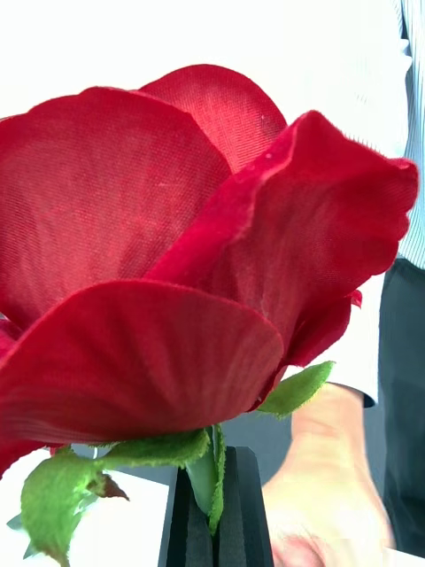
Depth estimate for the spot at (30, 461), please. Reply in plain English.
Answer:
Roughly 63.1 cm from the viewpoint.
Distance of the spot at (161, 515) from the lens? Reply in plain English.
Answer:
Estimated at 49.4 cm.
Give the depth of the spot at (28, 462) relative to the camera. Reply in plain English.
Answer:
It's 63.1 cm away.
